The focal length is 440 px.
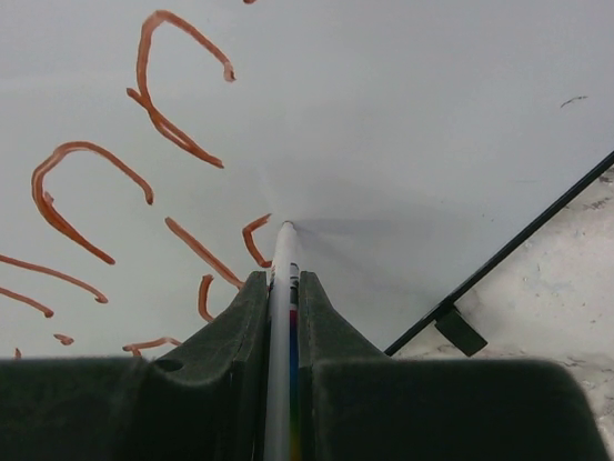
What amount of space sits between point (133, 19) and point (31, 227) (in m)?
0.09

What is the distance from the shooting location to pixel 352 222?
0.643 ft

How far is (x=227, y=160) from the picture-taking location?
17.2cm

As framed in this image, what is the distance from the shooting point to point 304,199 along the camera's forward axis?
0.610ft

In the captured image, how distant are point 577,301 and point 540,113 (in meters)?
0.10

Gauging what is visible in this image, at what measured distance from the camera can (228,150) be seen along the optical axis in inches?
6.68

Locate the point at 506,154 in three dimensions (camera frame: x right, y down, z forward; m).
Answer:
(0.089, -0.033, 0.192)

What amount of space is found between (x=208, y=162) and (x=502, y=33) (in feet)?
0.41

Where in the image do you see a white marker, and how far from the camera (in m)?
(285,247), 0.166 m

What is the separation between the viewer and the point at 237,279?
0.20m

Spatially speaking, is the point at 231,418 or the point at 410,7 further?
the point at 410,7

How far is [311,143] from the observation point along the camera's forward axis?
17.4 centimetres

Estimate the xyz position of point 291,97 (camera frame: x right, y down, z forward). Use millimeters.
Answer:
(-6, -50, 163)

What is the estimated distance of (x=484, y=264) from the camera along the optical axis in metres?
0.22

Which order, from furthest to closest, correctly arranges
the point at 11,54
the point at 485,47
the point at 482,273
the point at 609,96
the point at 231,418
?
the point at 482,273
the point at 609,96
the point at 485,47
the point at 11,54
the point at 231,418

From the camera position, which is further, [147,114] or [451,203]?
[451,203]

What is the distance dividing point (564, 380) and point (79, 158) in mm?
171

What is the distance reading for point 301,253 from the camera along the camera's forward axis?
20.0 centimetres

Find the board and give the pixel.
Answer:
(413, 89)
